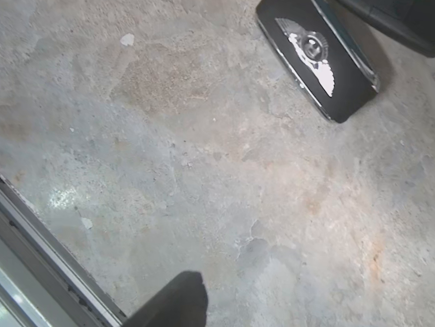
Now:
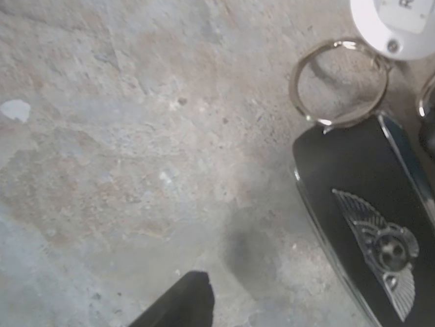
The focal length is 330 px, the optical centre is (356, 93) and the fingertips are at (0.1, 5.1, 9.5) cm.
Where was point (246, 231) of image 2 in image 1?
[248, 83]
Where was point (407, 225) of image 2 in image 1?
[318, 30]
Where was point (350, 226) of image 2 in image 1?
[287, 37]
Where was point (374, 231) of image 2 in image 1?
[301, 37]
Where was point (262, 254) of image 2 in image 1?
[259, 96]
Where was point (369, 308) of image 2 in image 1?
[309, 91]
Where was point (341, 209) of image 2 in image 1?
[281, 28]
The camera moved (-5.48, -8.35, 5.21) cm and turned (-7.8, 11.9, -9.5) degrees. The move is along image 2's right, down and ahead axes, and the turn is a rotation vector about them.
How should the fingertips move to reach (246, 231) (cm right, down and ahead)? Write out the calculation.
In image 1: (248, 83)
Lens distortion: small
Without the rotation = (248, 83) rotated by (7.8, -11.9, 9.5) degrees = (170, 8)
Shift in y = 8 - 231 = -223 px
Pixels from centre = 8 - 93 = -85 px
Depth = (focal length * move down - pixels from centre * move ahead) / shift = (330 * (-8.35) - (-85) * 5.21) / (-223) = (-2755.5 - (-442.85)) / (-223) = -2312.65 / (-223) = 10.4 cm
Right of the camera ≈ -3.4 cm
Down from the camera ≈ 4.0 cm
From the fingertips = (right, down, depth) - fingertips = (-3.4, 4.0, 10.4) - (0.1, 5.1, 9.5) = (-3.5, -1.1, 0.9) cm
Between the fingers? maybe
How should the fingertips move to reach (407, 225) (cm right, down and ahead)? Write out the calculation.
In image 1: (318, 30)
Lens distortion: small
Without the rotation = (318, 30) rotated by (7.8, -11.9, 9.5) degrees = (259, -34)
Shift in y = -34 - 225 = -259 px
Pixels from centre = -34 - 93 = -127 px
Depth = (focal length * move down - pixels from centre * move ahead) / shift = (330 * (-8.35) - (-127) * 5.21) / (-259) = (-2755.5 - (-661.67)) / (-259) = -2093.83 / (-259) = 8.1 cm
Right of the camera ≈ 1.3 cm
Down from the camera ≈ 3.0 cm
From the fingertips = (right, down, depth) - fingertips = (1.3, 3.0, 8.1) - (0.1, 5.1, 9.5) = (1.2, -2.1, -1.4) cm
Between the fingers? no
